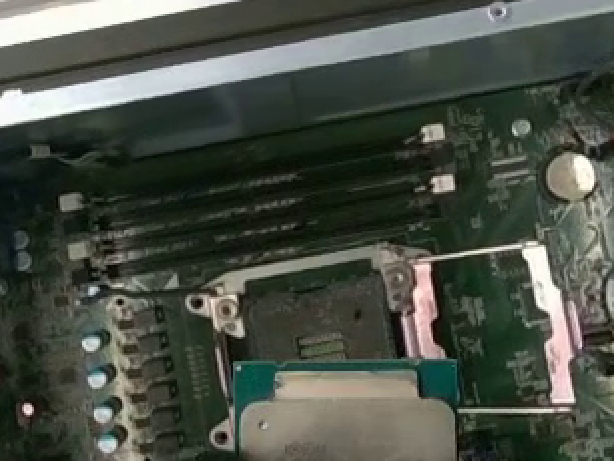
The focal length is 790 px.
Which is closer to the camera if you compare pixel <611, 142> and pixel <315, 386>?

pixel <315, 386>

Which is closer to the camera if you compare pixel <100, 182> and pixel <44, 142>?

pixel <44, 142>

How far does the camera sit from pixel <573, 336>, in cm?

32.4 centimetres

